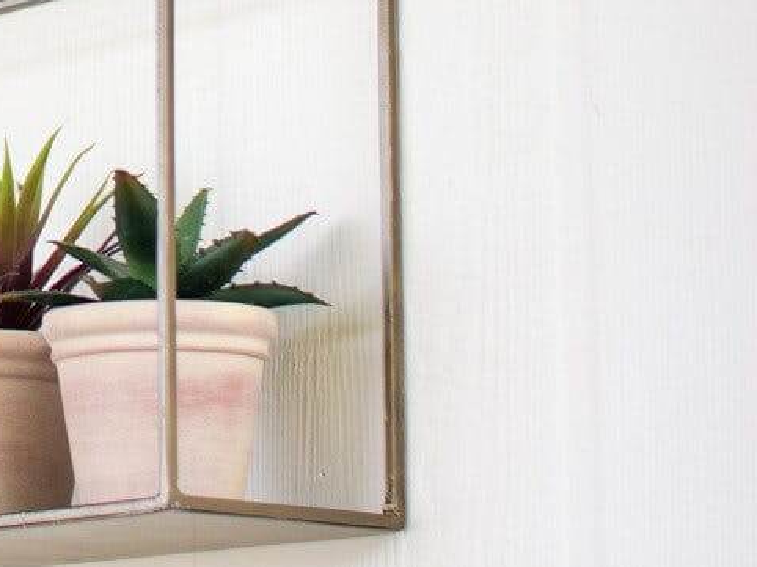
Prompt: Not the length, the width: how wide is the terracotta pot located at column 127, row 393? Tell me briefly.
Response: Around 0.08 meters across.

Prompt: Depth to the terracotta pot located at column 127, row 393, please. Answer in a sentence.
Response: The terracotta pot located at column 127, row 393 sits about 1.97 meters away.

